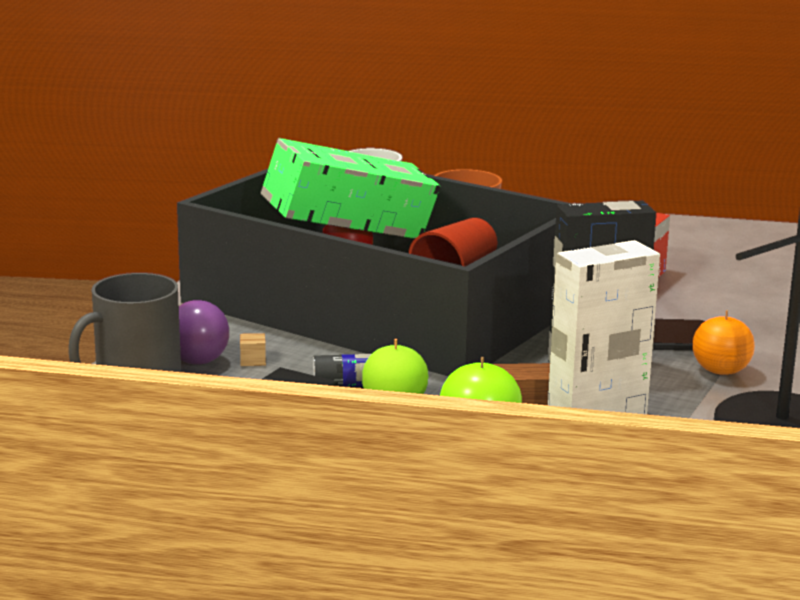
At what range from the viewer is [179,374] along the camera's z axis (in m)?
1.129

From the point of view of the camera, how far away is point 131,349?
153.1cm

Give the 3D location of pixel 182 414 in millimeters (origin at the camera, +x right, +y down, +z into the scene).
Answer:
(-155, 82, 1122)

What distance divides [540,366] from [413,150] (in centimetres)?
266.8

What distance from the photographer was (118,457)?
114.4cm

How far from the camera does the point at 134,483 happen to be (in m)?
1.149

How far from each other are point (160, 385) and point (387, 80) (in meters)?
3.096

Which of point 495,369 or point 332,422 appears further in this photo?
point 495,369

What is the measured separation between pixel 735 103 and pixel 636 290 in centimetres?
274.0

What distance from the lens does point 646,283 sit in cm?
147.9

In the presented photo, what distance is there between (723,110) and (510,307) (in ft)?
8.490

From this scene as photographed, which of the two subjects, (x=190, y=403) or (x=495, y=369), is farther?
(x=495, y=369)

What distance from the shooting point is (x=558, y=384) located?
4.935ft

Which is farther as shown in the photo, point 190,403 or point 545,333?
point 545,333

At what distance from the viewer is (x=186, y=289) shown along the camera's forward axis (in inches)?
70.64

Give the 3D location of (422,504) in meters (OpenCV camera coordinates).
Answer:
(0.016, 0.144, 1.113)

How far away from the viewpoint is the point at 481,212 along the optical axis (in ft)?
6.050

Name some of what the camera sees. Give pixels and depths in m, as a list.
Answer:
- ball [202, 332]: 1.604 m
- battery [341, 368]: 1.576 m
